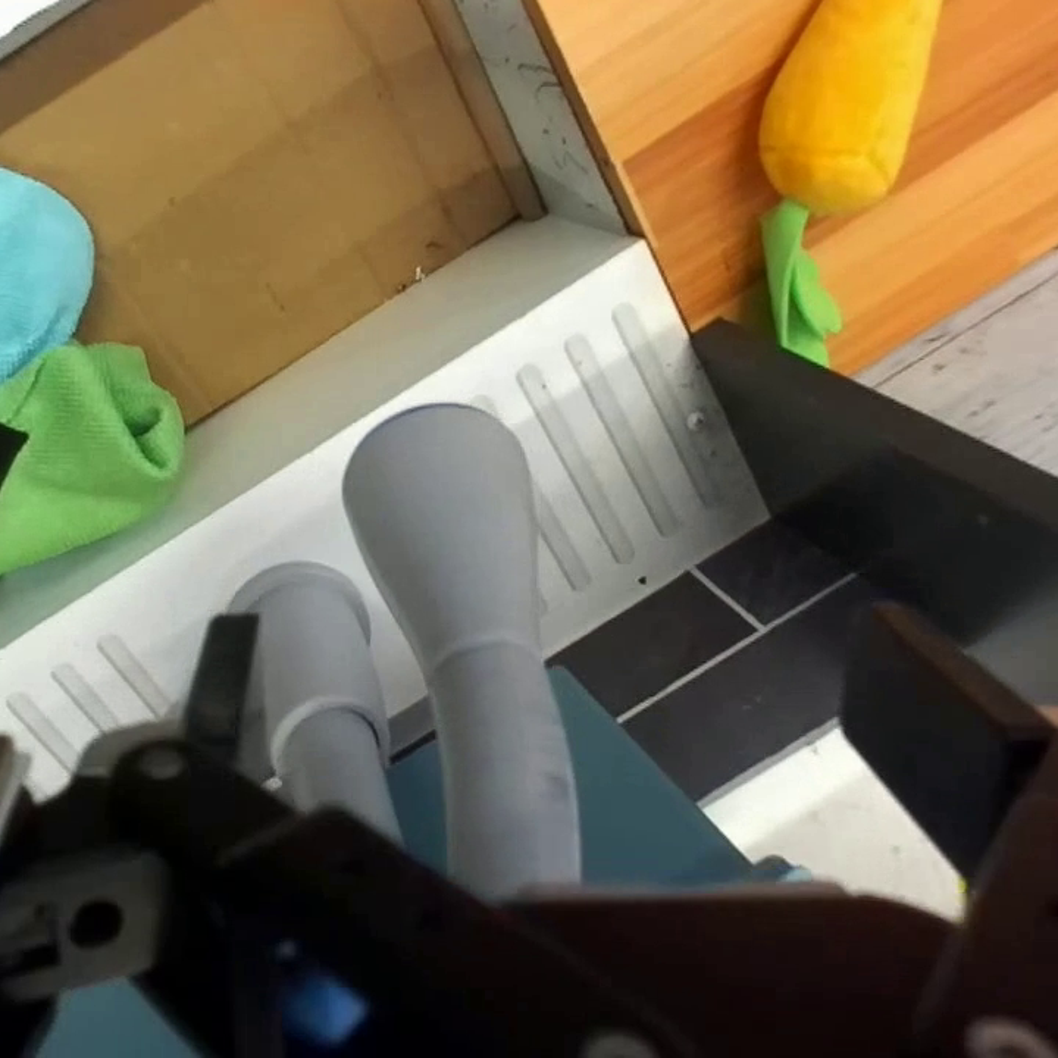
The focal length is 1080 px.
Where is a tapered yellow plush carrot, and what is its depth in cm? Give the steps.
Pixel: (850, 83)
Endpoints: (758, 146), (892, 185)
Size in pixels = √((892 − 758)² + (185 − 146)²) = 140 px
Actual size ≈ 4.0 cm
Distance from the camera = focal length × actual size / size in pixels = 1080 × 4.0 / 140 = 30.9 cm
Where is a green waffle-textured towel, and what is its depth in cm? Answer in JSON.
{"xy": [85, 401], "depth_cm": 33.9}
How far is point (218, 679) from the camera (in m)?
0.131
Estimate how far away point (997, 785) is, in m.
0.117
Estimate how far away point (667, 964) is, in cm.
8.6
